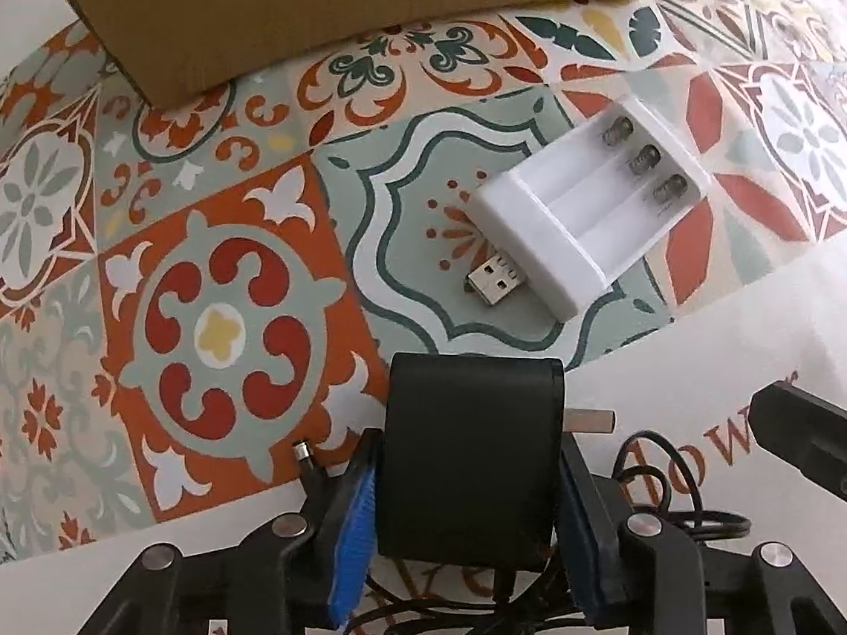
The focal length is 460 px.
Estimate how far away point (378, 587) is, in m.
0.12
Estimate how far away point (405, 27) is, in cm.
15.9
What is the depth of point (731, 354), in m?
0.14
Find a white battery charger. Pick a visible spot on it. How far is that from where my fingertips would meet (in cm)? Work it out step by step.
Where the fingertips would meet: at (464, 445), depth ≈ 13.1 cm
White battery charger: at (588, 204), depth ≈ 13.7 cm
Forward = object depth − fingertip depth = 13.7 − 13.1 = 0.6 cm
Right of the fingertips ≈ 3.9 cm
Down from the fingertips ≈ -7.3 cm
Distance = √(forward² + right² + down²) = √(0.6² + 3.9² + (-7.3)²) = 8.3 cm
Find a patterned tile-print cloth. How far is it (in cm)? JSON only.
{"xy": [129, 298], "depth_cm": 12.8}
